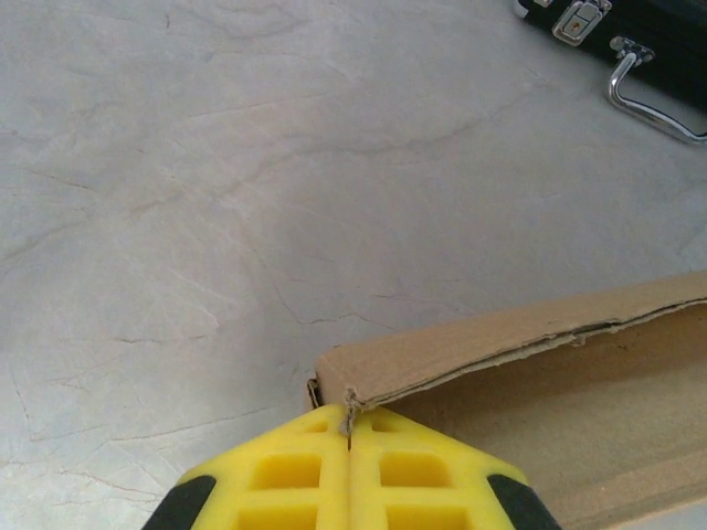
### What's the camera's distance to the spot at pixel (483, 144)? A rough figure will do. Tell me briefly.
I'd estimate 329 mm.

### Measure the straight-line distance from the spot at pixel (227, 75) to the spot at pixel (99, 139). A rough figure will do. Tell me briefly.
It's about 97 mm.

### Between the spot at pixel (49, 469) and the spot at pixel (275, 387), what's the distance? A rough figure will do. Tell me briefly.
Approximately 122 mm.

### whats closer to the camera the spot at pixel (227, 75) or the spot at pixel (49, 469)
Tell me briefly.
That's the spot at pixel (49, 469).

### Depth reading at the spot at pixel (99, 139)? A rough figure will do. Tell me briefly.
It's 280 mm away.

### Which one is farther, camera-wise: the spot at pixel (425, 204) or the spot at pixel (275, 448)? Tell me briefly.
The spot at pixel (425, 204) is further away.

